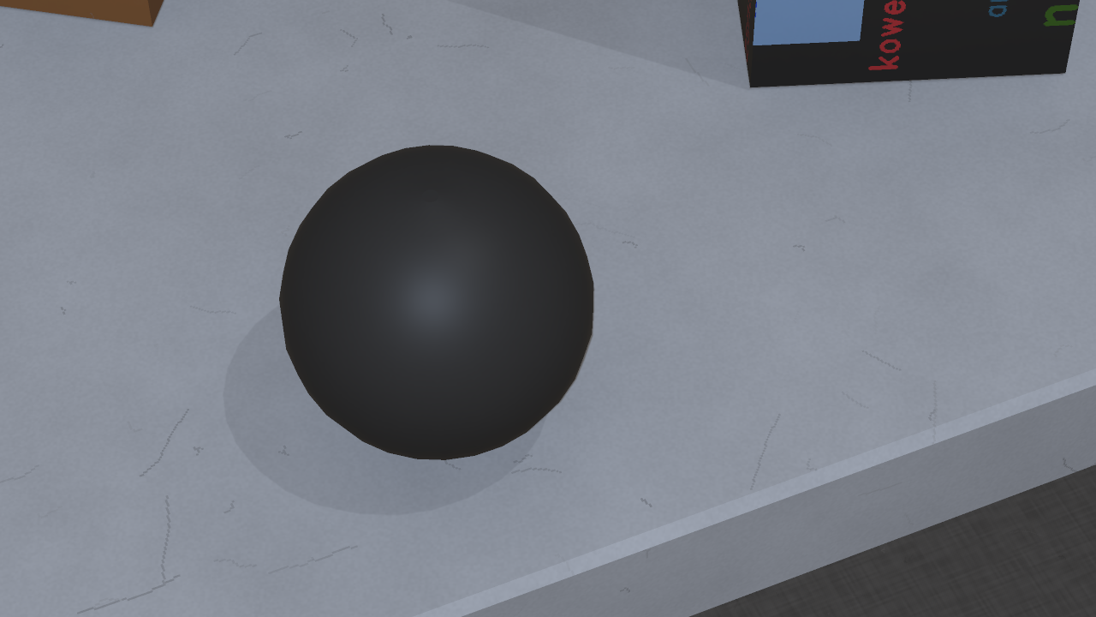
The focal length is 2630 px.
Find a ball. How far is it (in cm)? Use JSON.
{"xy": [437, 302], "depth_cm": 41.8}
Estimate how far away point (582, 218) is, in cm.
49.2
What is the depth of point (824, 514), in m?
0.46
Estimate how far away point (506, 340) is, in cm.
42.2
